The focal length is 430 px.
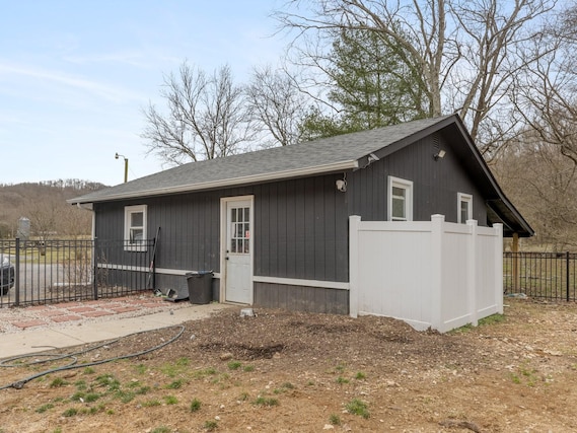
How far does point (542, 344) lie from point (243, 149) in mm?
23195

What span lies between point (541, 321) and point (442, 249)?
2.81 metres

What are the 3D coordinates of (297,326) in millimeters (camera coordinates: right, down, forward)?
(121, 1484, 5772)

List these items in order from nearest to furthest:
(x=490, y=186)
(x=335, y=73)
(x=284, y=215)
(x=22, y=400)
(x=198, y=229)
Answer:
(x=22, y=400), (x=284, y=215), (x=198, y=229), (x=490, y=186), (x=335, y=73)

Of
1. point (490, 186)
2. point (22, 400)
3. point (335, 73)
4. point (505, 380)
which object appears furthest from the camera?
point (335, 73)

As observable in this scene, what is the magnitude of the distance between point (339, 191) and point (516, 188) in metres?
15.8

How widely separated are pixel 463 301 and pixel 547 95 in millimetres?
11652

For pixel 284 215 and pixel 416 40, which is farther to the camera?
pixel 416 40

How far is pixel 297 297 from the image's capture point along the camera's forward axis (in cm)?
710

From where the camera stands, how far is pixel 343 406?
329 centimetres

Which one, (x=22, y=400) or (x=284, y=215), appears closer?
(x=22, y=400)

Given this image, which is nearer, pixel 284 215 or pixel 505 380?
pixel 505 380

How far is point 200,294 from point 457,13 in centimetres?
1608

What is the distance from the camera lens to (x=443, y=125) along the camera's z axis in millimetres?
8384

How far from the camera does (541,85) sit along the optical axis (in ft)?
49.4

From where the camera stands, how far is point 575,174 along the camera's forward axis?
17211mm

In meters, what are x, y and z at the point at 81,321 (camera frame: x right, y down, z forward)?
(-3.21, 1.64, 6.51)

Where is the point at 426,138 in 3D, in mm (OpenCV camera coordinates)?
(2749, -1559, 8587)

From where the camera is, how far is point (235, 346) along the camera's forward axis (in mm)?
4898

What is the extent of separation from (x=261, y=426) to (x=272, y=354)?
169 cm

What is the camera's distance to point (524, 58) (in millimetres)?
15911

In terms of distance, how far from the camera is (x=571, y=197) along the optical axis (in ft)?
55.3

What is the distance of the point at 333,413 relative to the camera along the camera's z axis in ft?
10.4
